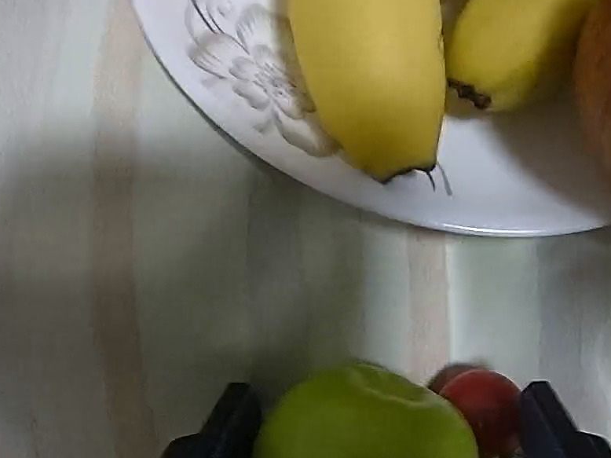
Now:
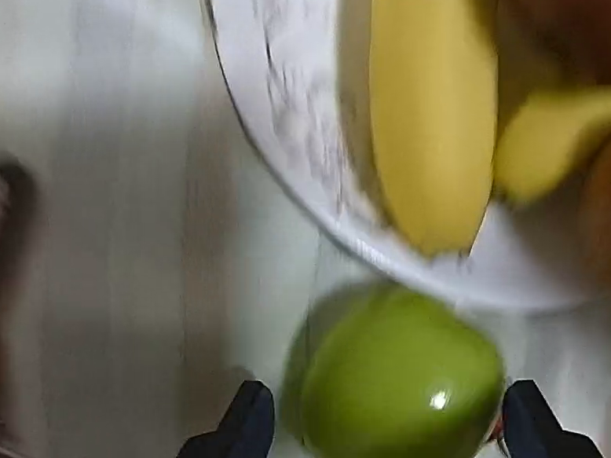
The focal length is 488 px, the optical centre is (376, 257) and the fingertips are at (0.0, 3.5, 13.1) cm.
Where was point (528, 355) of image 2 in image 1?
[548, 299]
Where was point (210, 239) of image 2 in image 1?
[121, 176]
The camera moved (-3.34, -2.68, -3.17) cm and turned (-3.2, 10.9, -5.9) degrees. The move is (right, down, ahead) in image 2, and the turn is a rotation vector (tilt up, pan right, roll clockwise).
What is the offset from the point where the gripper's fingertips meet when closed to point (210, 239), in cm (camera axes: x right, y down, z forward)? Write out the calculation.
Same point in image 1: (121, 176)
Lens distortion: too large to triangulate
Depth ≈ 11.9 cm
Right of the camera ≈ -4.2 cm
Down from the camera ≈ -0.5 cm
From the fingertips = (right, down, depth) - fingertips = (-4.2, -0.5, 11.9) - (0.0, 3.5, 13.1) = (-4.2, -4.0, -1.2) cm
Would closing now pinch that exact spot? no
